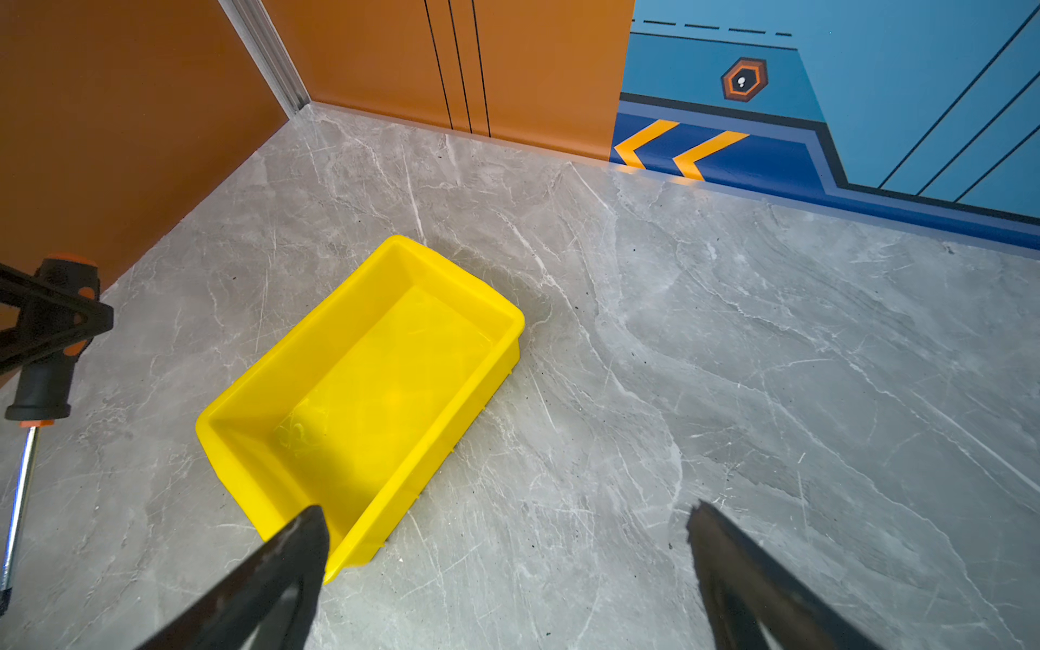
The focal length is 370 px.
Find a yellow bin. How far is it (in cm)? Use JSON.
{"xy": [337, 427], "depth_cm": 36.4}
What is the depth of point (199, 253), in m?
0.512
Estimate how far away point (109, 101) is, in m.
0.494
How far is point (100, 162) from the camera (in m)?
0.502
